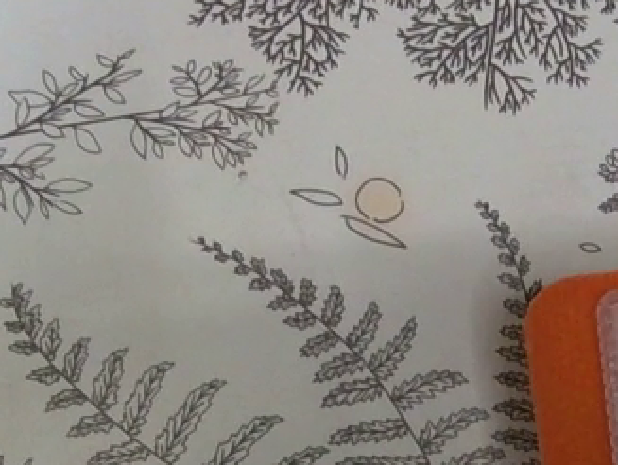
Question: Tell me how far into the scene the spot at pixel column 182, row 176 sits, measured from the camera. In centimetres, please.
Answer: It's roughly 11.5 cm from the lens.

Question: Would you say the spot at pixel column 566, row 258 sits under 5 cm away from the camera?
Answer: No.

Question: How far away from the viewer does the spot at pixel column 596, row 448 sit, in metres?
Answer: It's 0.097 m away.

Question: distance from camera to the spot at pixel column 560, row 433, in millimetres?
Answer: 99 mm, roughly.

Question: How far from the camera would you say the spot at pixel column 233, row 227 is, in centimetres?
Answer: Close to 11.3 cm.

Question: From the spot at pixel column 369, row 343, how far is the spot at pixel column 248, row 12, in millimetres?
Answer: approx 56 mm

